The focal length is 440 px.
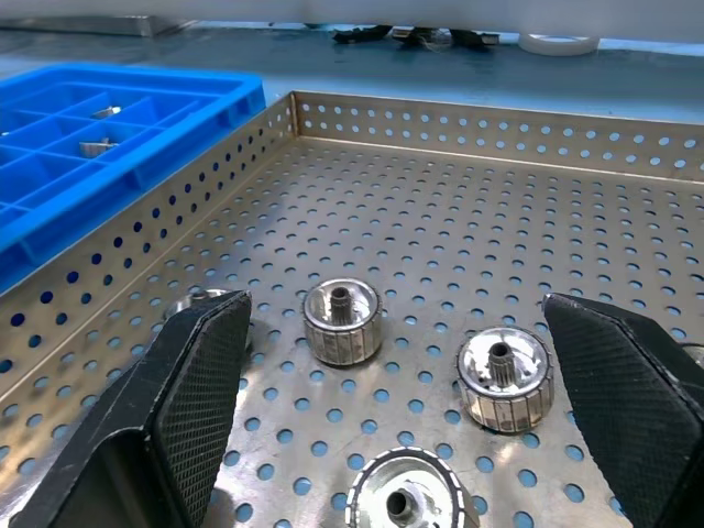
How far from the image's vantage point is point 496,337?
0.18 m

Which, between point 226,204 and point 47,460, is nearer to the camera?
point 47,460

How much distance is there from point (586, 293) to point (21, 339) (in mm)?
272

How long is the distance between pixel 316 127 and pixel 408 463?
31.4cm

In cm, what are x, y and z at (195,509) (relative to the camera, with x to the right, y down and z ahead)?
(-2.3, 3.8, 6.6)

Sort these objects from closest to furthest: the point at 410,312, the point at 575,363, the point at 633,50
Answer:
the point at 575,363 → the point at 410,312 → the point at 633,50

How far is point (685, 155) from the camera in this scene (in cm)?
29.1

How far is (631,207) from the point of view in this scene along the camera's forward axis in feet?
0.91

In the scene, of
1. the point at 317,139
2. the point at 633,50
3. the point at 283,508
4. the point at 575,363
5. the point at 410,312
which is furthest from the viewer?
the point at 633,50

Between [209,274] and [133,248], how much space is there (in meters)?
0.04

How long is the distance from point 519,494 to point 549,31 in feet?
1.86

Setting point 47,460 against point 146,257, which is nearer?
point 47,460

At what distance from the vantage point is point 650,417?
0.07 m

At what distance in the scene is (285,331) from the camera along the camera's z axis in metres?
0.22

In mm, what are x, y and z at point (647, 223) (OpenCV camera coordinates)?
(186, -26, 262)

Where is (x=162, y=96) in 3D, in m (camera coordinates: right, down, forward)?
(-0.159, -0.149, 0.377)

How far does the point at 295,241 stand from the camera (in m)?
0.27

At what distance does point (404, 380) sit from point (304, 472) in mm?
57

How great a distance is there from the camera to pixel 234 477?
0.532 feet

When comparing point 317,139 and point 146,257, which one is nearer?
point 146,257

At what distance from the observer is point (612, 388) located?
0.248 ft

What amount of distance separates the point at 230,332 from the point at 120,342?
0.16 m

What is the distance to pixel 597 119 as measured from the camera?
0.978 feet
